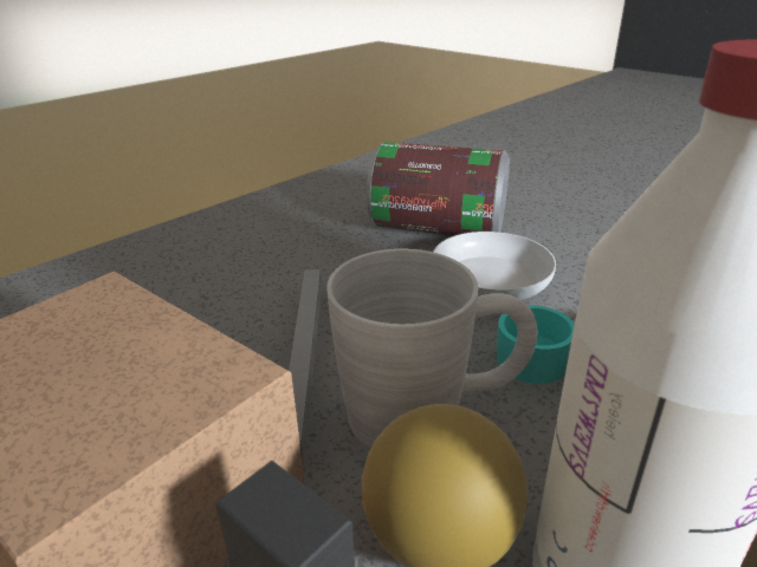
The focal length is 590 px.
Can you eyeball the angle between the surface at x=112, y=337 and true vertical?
90 deg
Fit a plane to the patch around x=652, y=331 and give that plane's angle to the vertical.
1 deg
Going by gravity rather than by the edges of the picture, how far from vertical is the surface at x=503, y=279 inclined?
90 deg
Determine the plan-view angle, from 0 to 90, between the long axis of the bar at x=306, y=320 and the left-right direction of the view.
88 deg
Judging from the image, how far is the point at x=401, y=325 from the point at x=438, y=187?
241 millimetres
